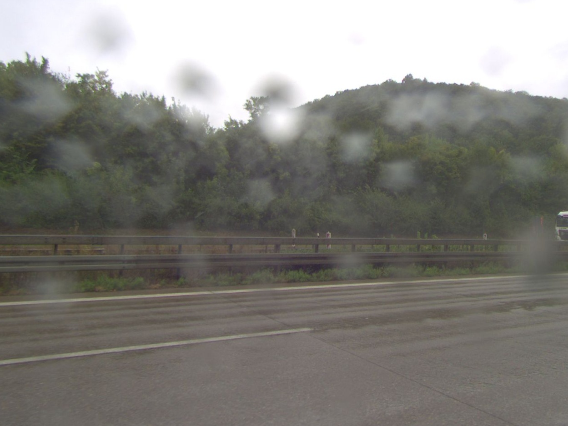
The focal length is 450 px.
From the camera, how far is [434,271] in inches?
556

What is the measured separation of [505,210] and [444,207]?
14.7 m

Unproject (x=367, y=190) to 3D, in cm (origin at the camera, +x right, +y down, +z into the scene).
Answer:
(832, -213, 4442)

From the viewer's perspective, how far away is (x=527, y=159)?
60833 mm

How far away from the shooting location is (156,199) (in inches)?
1362

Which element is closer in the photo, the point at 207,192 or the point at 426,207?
the point at 207,192

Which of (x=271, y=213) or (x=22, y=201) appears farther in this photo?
(x=271, y=213)

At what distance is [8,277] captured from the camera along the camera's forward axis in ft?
30.4

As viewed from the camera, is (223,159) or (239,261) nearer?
(239,261)

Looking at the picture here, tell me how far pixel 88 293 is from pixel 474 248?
12590mm

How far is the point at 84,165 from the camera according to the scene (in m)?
37.8

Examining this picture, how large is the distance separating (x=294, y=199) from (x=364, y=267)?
96.2 ft

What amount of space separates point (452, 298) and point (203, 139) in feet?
110

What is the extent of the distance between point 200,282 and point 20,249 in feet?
13.2

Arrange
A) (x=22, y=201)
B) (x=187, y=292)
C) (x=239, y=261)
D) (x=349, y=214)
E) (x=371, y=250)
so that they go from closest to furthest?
1. (x=187, y=292)
2. (x=239, y=261)
3. (x=371, y=250)
4. (x=22, y=201)
5. (x=349, y=214)

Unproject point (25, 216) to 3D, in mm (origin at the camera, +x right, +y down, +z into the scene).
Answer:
(-17561, 231, 30738)

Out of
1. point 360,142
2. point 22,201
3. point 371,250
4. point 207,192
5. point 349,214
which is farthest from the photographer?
point 360,142

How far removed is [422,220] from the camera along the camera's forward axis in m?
46.5

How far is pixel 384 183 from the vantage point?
164 feet

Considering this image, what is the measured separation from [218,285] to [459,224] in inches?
1777

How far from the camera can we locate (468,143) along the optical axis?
56.8 metres

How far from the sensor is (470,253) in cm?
1559

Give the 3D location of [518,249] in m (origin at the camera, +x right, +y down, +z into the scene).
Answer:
(8.87, 1.34, 16.77)
